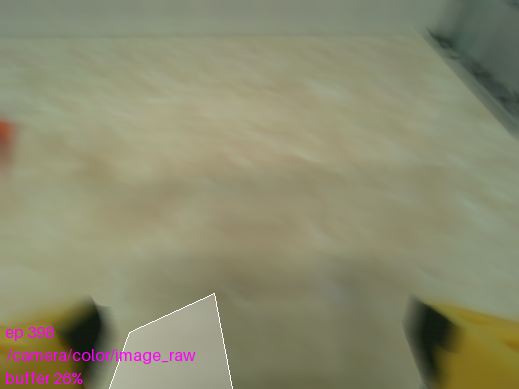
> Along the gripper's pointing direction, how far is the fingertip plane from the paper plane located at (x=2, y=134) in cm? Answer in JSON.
{"value_cm": 17.5}
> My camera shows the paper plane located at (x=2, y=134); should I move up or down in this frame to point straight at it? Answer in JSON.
{"value": "up"}
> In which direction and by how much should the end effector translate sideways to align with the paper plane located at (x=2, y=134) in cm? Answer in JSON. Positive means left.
{"left_cm": 20.0}
